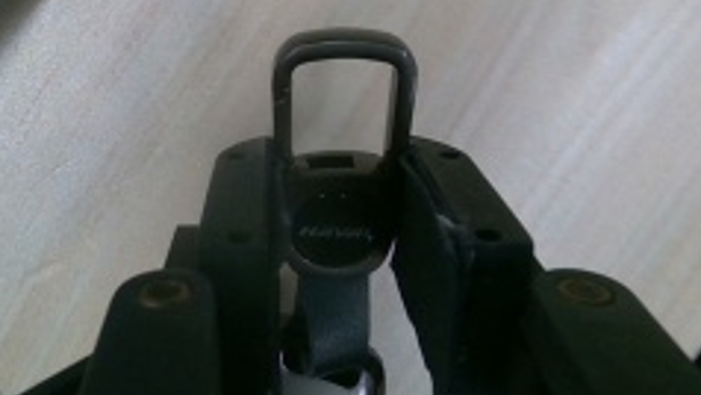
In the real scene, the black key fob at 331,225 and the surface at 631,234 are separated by 4 inches, point to point.
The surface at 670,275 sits 6 inches from the camera.
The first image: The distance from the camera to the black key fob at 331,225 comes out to 4 inches.
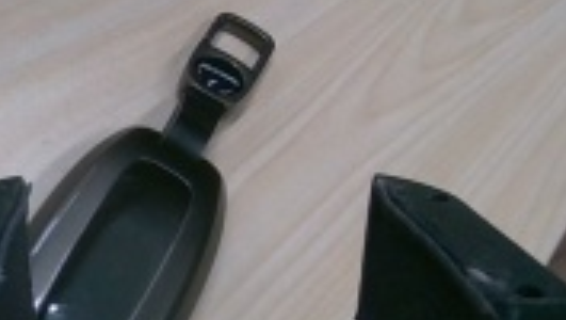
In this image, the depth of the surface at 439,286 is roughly 3 inches.
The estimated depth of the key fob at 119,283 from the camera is 6 inches.
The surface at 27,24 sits 8 inches from the camera.
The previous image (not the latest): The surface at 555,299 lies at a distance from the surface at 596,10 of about 4 inches.
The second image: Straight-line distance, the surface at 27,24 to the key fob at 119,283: 3 inches.
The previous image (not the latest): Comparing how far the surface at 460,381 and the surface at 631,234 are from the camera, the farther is the surface at 631,234.
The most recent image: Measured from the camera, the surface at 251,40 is 9 inches away.
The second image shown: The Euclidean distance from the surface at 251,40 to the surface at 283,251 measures 3 inches.
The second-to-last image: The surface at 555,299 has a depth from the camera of 3 inches.
